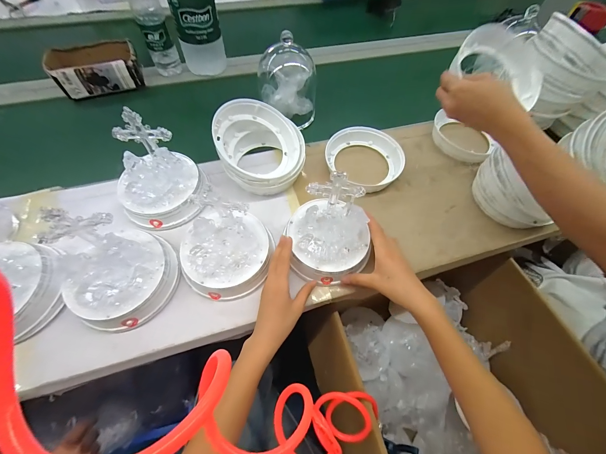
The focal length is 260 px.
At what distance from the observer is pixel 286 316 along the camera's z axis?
364mm

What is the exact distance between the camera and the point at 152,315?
390 mm

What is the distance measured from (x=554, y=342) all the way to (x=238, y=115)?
0.735m

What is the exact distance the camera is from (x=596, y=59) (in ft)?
1.392

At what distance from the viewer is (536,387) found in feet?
1.768

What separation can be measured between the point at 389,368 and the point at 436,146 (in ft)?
1.713

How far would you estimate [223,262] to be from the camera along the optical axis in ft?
1.305

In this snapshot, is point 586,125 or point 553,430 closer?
point 586,125

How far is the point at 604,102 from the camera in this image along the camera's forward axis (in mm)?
518

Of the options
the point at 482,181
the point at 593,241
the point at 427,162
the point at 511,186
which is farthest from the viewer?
the point at 427,162

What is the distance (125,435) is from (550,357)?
3.017 feet

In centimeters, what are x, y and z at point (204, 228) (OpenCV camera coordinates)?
(-15.3, 0.2, 40.9)

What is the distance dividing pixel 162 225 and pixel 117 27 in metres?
0.921

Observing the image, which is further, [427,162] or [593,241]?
[427,162]

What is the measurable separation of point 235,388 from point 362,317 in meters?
0.446

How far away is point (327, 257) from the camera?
0.411 m

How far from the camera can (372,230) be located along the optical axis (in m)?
0.404

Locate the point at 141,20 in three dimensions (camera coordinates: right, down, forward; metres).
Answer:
(-0.344, -0.439, 0.557)

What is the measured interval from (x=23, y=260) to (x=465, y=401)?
0.633 metres

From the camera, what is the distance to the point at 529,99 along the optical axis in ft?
1.464

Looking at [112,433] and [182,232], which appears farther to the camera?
[112,433]

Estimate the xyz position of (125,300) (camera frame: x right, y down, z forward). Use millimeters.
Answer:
(-247, 102, 364)

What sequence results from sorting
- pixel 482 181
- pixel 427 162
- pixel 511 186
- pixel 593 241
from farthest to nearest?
pixel 427 162
pixel 482 181
pixel 511 186
pixel 593 241
